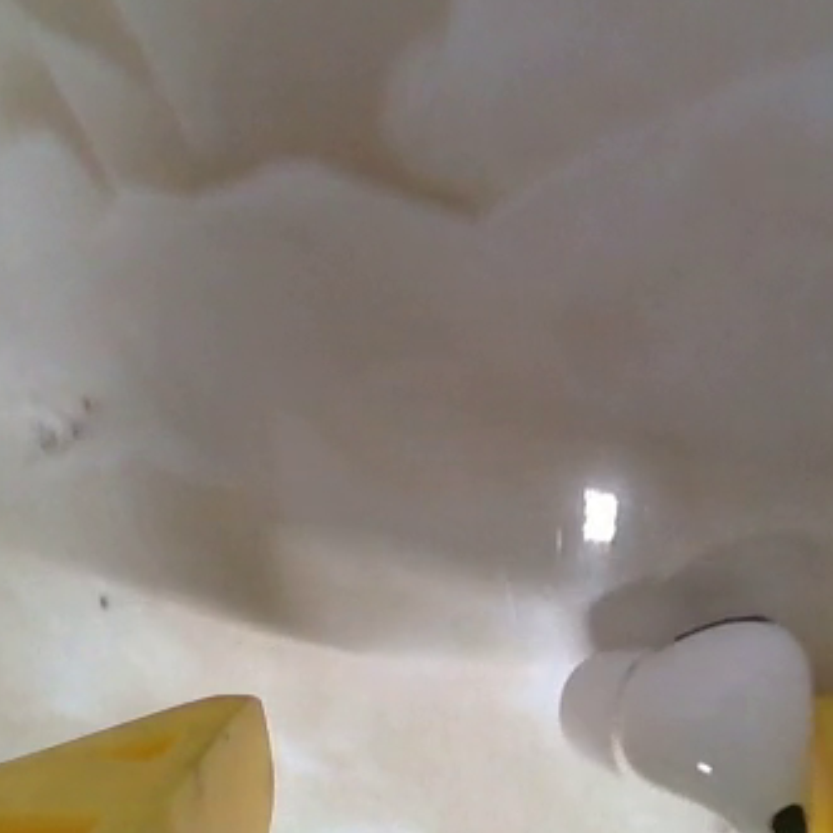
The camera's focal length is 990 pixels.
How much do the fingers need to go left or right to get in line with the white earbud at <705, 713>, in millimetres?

right 15

